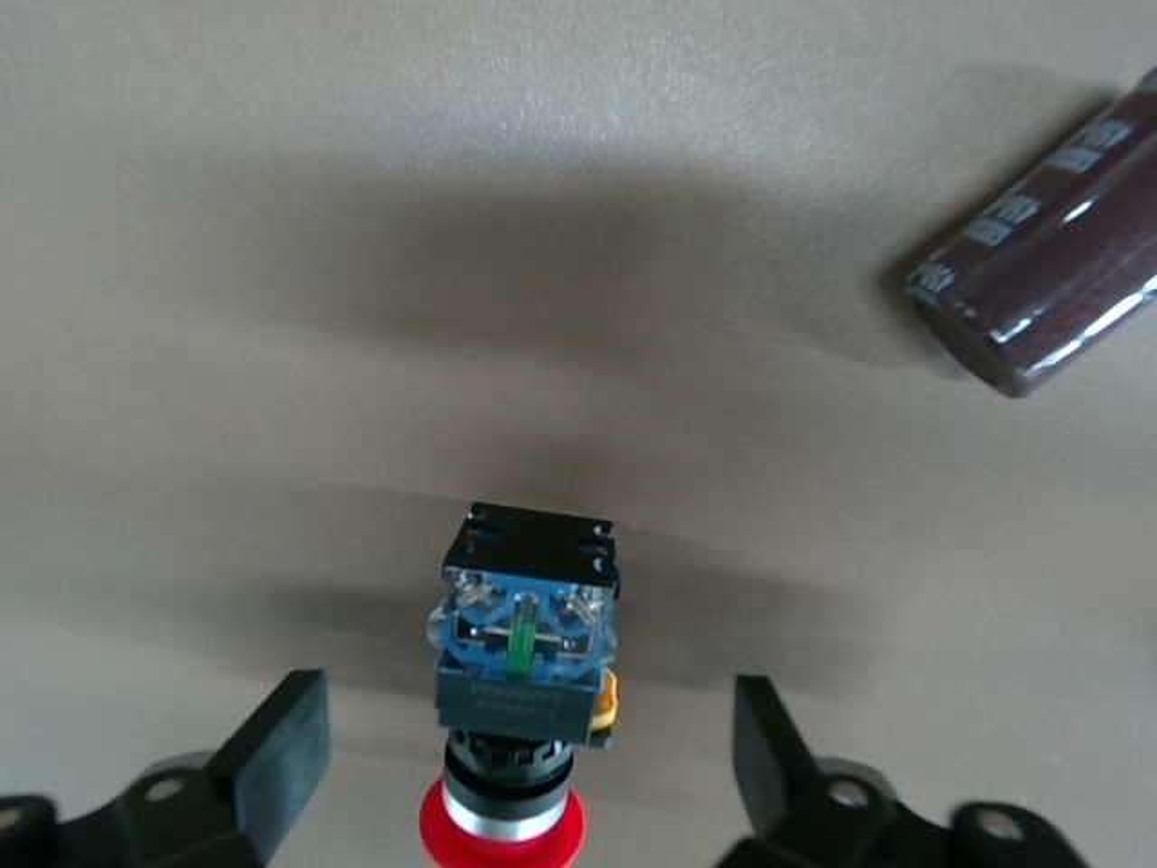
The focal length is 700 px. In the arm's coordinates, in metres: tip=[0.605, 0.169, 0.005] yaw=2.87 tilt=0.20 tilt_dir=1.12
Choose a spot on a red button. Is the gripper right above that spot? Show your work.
Red button: at (521, 673)
Where the gripper would land: (537, 691)
Offset right in the picture ≈ 0.001 m
Offset up in the picture ≈ 0.023 m
Picture right, in the arm's axes = (cos(yaw), sin(yaw)) = (cos(2.87), sin(2.87)) = (-0.963, 0.268)
Picture up, in the arm's axes = (-sin(yaw), cos(yaw)) = (-0.268, -0.963)
Move = offset right × picture right + offset up × picture up = 0.001 × (-0.963, 0.268) + 0.023 × (-0.268, -0.963) = (-0.007, -0.022) m
Target = tip + move = (0.605, 0.169) + (-0.007, -0.022) = (0.598, 0.147) m
Distance to move = √((-0.007)² + (-0.022)²) = 0.023 m
Lined up (within 0.02 m)? 0.023 ≥ 0.02, so no
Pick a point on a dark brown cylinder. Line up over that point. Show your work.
Dark brown cylinder: at (1040, 272)
Where the gripper would land: (537, 691)
Offset right in the picture ≈ 0.087 m
Offset up in the picture ≈ 0.097 m
Picture right, in the arm's axes = (cos(yaw), sin(yaw)) = (cos(2.87), sin(2.87)) = (-0.963, 0.268)
Picture up, in the arm's axes = (-sin(yaw), cos(yaw)) = (-0.268, -0.963)
Move = offset right × picture right + offset up × picture up = 0.087 × (-0.963, 0.268) + 0.097 × (-0.268, -0.963) = (-0.110, -0.070) m
Target = tip + move = (0.605, 0.169) + (-0.110, -0.070) = (0.495, 0.099) m
Distance to move = √((-0.110)² + (-0.070)²) = 0.130 m
Lined up before moving (within 0.02 m)? 0.130 ≥ 0.02, so no
